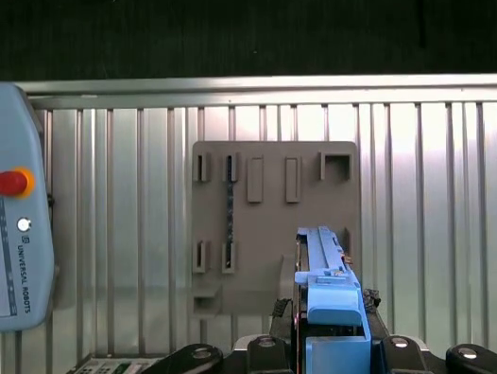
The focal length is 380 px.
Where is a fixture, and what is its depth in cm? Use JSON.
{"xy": [275, 202], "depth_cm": 46.4}
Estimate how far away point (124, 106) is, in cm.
47.9
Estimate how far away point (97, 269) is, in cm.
47.4
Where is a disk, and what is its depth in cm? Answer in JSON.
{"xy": [325, 291], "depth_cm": 12.7}
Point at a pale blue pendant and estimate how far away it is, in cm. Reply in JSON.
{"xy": [20, 248], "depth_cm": 43.4}
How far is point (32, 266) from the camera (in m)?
0.43
